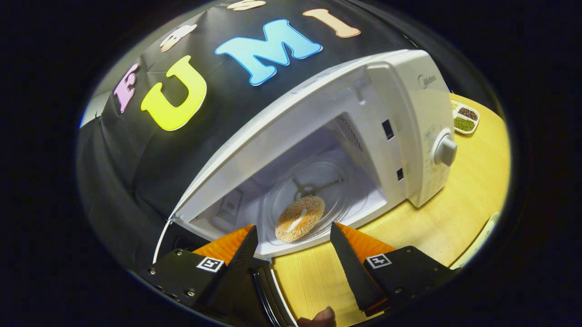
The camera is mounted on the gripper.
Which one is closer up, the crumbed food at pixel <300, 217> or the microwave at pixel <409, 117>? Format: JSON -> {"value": "microwave"}
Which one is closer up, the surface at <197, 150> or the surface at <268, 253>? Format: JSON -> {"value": "surface at <268, 253>"}
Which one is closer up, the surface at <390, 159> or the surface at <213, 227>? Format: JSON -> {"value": "surface at <390, 159>"}
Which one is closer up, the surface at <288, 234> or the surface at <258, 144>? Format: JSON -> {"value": "surface at <258, 144>"}
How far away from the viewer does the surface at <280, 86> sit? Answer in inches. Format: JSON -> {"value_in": 16.1}
